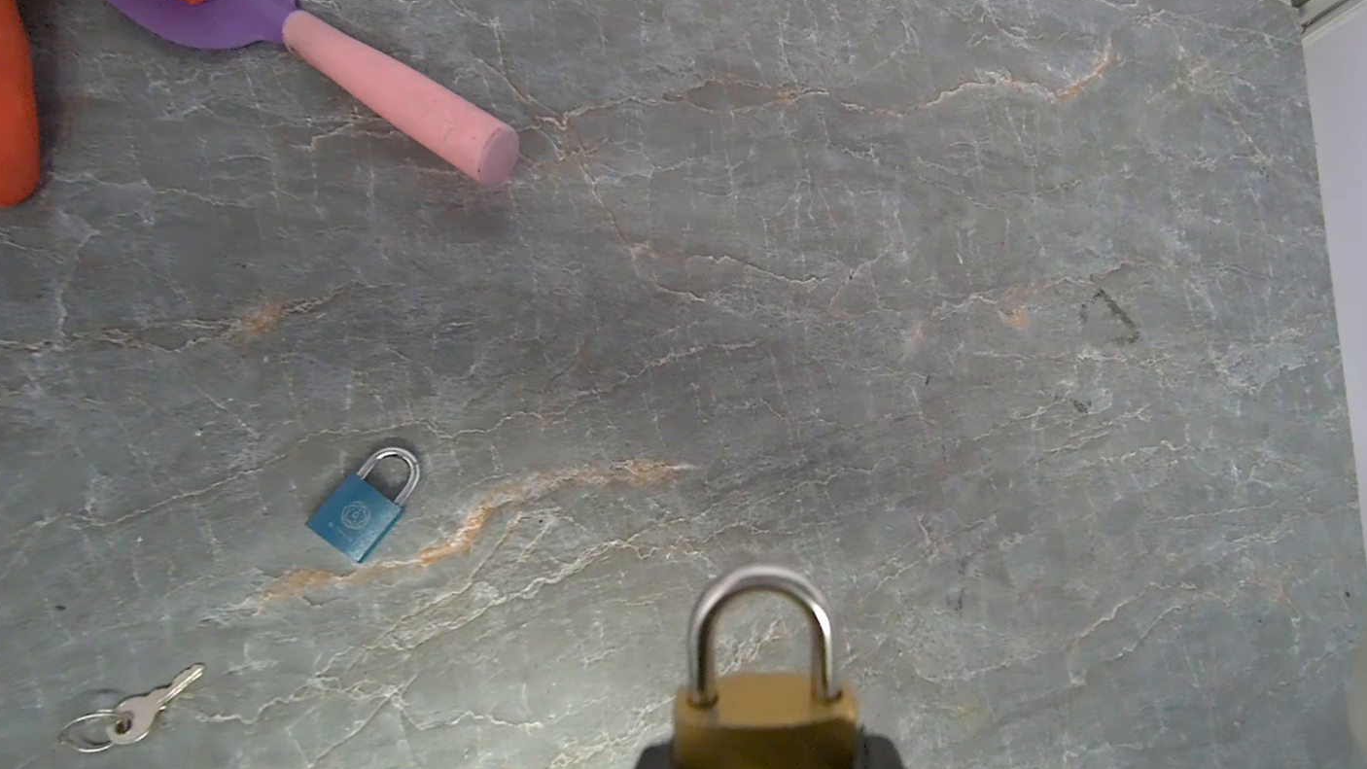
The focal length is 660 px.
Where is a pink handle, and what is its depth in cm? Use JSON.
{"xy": [402, 90], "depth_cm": 26.8}
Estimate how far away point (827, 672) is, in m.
0.09
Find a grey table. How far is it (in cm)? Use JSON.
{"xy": [818, 242], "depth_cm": 35.7}
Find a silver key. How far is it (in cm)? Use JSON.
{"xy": [132, 721], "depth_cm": 23.0}
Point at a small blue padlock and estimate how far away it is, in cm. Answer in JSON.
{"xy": [363, 509], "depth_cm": 25.7}
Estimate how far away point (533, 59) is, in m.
0.32
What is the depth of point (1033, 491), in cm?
38.0
